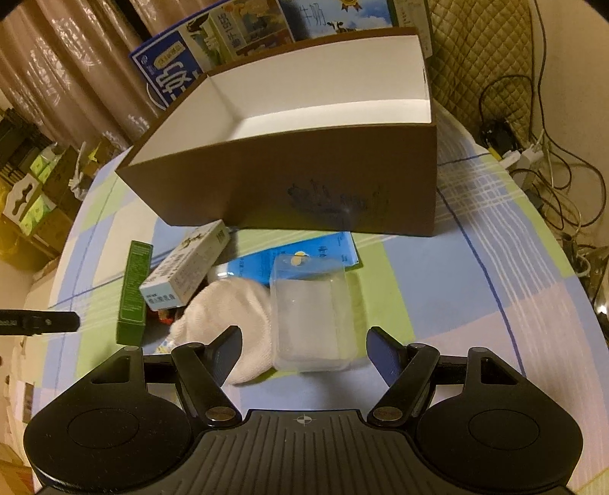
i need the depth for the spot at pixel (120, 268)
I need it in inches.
roughly 14.6 in
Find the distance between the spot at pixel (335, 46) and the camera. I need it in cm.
roughly 30.1 cm
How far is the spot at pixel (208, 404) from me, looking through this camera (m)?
roughly 0.060 m
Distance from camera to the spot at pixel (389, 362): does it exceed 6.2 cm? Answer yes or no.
yes
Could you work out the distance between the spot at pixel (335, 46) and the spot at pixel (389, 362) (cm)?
roughly 38.6 cm
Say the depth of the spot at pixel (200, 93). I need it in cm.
roughly 38.1 cm
